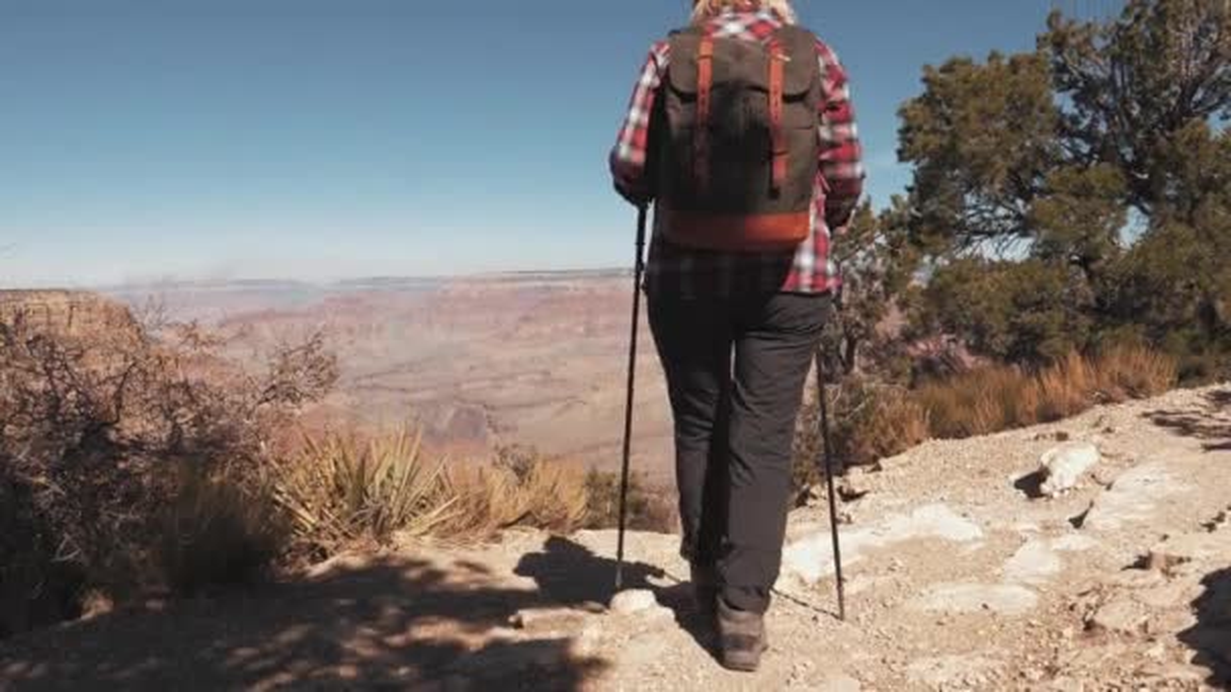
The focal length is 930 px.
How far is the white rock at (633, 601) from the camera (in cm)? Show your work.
Edges: (609, 605), (656, 597)
Actual size: about 15.7 cm
Size in pixels = sqrt((656 - 609)^2 + (605 - 597)^2) = 48 px
Distance from the camera = focal length * actual size / size in pixels = 930 * 15.7 / 48 = 304.2 cm
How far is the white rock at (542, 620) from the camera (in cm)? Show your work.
Edges: (508, 620), (585, 617)
Actual size: about 26.7 cm
Size in pixels = sqrt((585 - 508)^2 + (620 - 617)^2) = 77 px
Distance from the camera = focal length * actual size / size in pixels = 930 * 26.7 / 77 = 322.5 cm
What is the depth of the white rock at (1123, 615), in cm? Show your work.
Edges: (1092, 613), (1150, 617)
Actual size: about 17.0 cm
Size in pixels = sqrt((1150 - 1092)^2 + (617 - 613)^2) = 58 px
Distance from the camera = focal length * actual size / size in pixels = 930 * 17.0 / 58 = 272.6 cm
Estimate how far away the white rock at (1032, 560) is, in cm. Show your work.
Edges: (1003, 564), (1062, 564)
Actual size: about 22.4 cm
Size in pixels = 1062 - 1003 = 59 px
Distance from the camera = focal length * actual size / size in pixels = 930 * 22.4 / 59 = 353.1 cm
